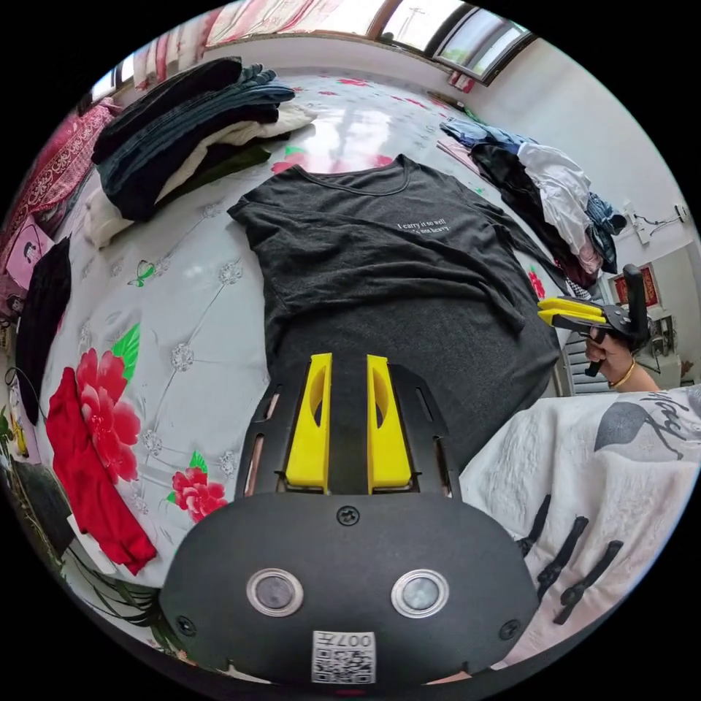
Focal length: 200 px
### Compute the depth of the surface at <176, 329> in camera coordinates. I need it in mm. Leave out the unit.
212

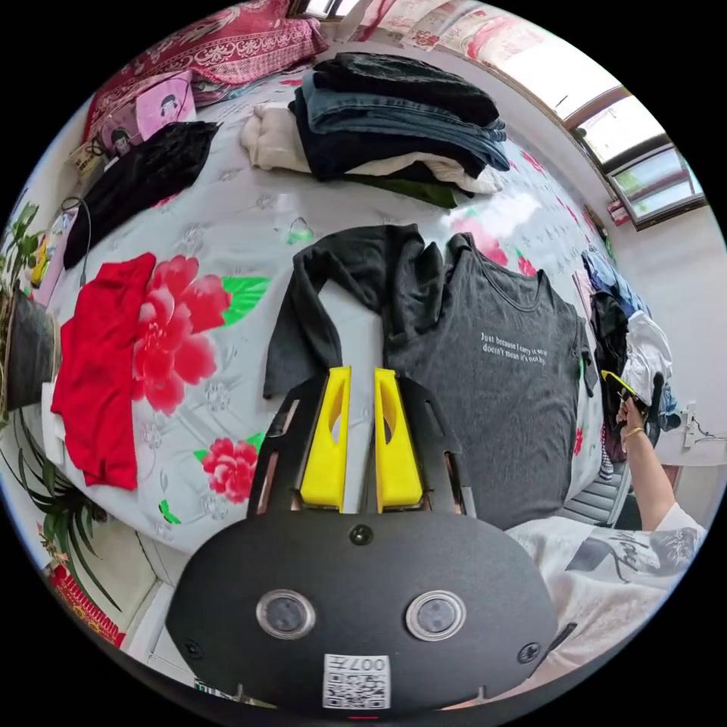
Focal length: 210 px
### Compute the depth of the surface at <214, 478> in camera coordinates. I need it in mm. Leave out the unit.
214

